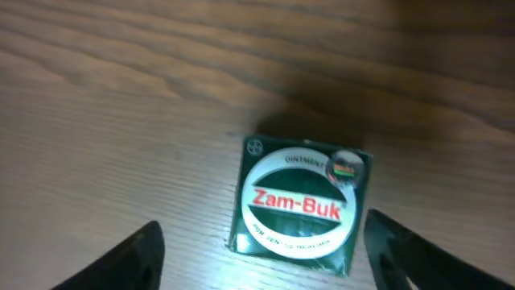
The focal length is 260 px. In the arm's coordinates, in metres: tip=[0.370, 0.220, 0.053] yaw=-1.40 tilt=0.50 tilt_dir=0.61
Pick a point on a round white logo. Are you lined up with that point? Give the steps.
Round white logo: at (314, 246)
Going straight down, the gripper lands at: (271, 215)
Error right in the picture ≈ 0.021 m
Error up in the picture ≈ -0.014 m
Picture right, in the arm's axes = (cos(yaw), sin(yaw)) = (cos(-1.40), sin(-1.40)) = (0.170, -0.985)
Picture up, in the arm's axes = (-sin(yaw), cos(yaw)) = (0.985, 0.170)
Move = error right × picture right + error up × picture up = 0.021 × (0.170, -0.985) + (-0.014) × (0.985, 0.170) = (-0.010, -0.023) m
New position = tip + move = (0.370, 0.220) + (-0.010, -0.023) = (0.360, 0.197) m
Length of the move = √((-0.010)² + (-0.023)²) = 0.025 m
Lined up (within 0.02 m)? 0.025 ≥ 0.02, so no
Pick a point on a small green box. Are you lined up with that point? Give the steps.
Small green box: at (302, 180)
Going straight down, the gripper lands at: (271, 215)
Error right in the picture ≈ 0.015 m
Error up in the picture ≈ 0.019 m
Picture right, in the arm's axes = (cos(yaw), sin(yaw)) = (cos(-1.40), sin(-1.40)) = (0.170, -0.985)
Picture up, in the arm's axes = (-sin(yaw), cos(yaw)) = (0.985, 0.170)
Move = error right × picture right + error up × picture up = 0.015 × (0.170, -0.985) + 0.019 × (0.985, 0.170) = (0.021, -0.012) m
New position = tip + move = (0.370, 0.220) + (0.021, -0.012) = (0.391, 0.208) m
Length of the move = √(0.021² + (-0.012)²) = 0.024 m
Lined up (within 0.02 m)? 0.024 ≥ 0.02, so no
